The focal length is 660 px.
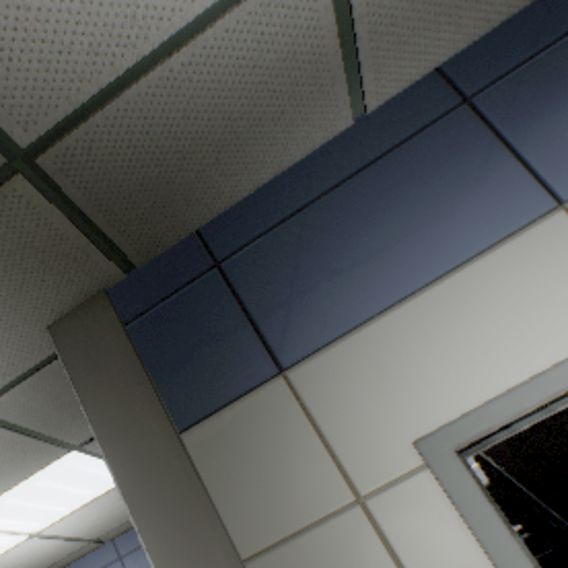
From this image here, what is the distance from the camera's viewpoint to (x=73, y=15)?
166cm

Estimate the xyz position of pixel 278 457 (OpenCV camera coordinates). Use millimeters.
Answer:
(-22, 592, 2195)

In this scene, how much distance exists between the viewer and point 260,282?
2.47m

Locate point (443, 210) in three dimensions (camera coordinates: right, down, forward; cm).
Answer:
(50, -21, 243)

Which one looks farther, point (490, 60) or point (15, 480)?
point (15, 480)

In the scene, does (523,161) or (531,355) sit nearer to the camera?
(531,355)

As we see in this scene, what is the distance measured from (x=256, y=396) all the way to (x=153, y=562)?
680mm

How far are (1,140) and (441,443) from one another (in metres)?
1.56

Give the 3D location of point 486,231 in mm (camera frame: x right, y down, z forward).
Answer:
(622, -140, 2375)

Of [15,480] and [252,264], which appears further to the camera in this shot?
[15,480]

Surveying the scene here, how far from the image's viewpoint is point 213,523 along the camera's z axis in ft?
6.94

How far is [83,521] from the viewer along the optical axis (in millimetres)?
4787

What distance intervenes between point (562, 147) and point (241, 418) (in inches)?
52.6

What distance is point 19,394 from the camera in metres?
2.83

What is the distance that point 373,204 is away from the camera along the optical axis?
98.3 inches

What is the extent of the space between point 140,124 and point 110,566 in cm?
479

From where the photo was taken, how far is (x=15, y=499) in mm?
3756

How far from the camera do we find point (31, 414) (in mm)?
3039

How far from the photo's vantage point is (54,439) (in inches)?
134

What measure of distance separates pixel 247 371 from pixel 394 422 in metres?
0.52

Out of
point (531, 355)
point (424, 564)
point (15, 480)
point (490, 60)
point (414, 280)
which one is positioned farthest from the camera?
point (15, 480)

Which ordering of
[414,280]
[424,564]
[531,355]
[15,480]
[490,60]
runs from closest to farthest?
[424,564] → [531,355] → [414,280] → [490,60] → [15,480]

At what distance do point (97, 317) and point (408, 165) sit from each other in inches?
49.0
